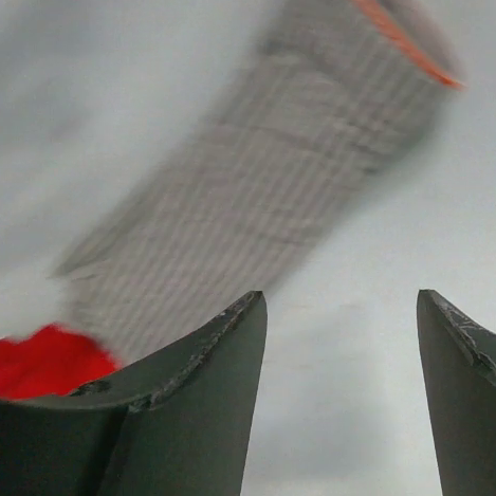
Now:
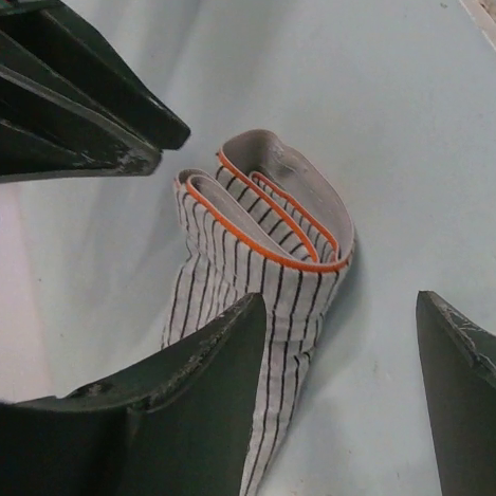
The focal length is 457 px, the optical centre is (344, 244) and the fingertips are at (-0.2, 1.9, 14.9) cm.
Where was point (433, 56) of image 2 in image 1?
out of view
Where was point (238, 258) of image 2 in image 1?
[370, 53]
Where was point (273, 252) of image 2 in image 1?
[415, 49]
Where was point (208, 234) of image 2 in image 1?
[335, 23]
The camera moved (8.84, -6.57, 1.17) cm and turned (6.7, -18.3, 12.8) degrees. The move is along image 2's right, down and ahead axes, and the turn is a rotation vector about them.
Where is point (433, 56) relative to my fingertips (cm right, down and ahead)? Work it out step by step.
Match in image 1: out of view, so can't triangulate
Estimated depth ≈ 14.7 cm
Right of the camera = (x - centre x) * depth / focal length = (433 - 344) * 14.7 / 457 = 2.9 cm
Down from the camera = (y - centre y) * depth / focal length = (56 - 244) * 14.7 / 457 = -6.0 cm
From the fingertips = (right, down, depth) - fingertips = (2.9, -6.0, 14.7) - (-0.2, 1.9, 14.9) = (3.1, -7.9, -0.2) cm
Between the fingers? no
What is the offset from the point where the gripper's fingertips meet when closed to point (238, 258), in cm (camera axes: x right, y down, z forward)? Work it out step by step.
Match in image 1: (370, 53)
Lens distortion: small
Corrected for the turn = (370, 53) rotated by (-6.7, 18.3, -12.8) degrees = (480, 87)
Shift in x = 480 - 238 = 242 px
Pixels from centre = 480 - 344 = 136 px
Depth = (focal length * move right - pixels from centre * move ahead) / shift = (457 * 8.84 - 136 * 1.17) / 242 = (4039.88 - 159.12) / 242 = 3880.76 / 242 = 16.0 cm
Right of the camera = (x - centre x) * depth / focal length = (238 - 344) * 16.0 / 457 = -3.7 cm
Down from the camera = (y - centre y) * depth / focal length = (258 - 244) * 16.0 / 457 = 0.5 cm
From the fingertips = (right, down, depth) - fingertips = (-3.7, 0.5, 16.0) - (-0.2, 1.9, 14.9) = (-3.5, -1.4, 1.1) cm
Between the fingers? no
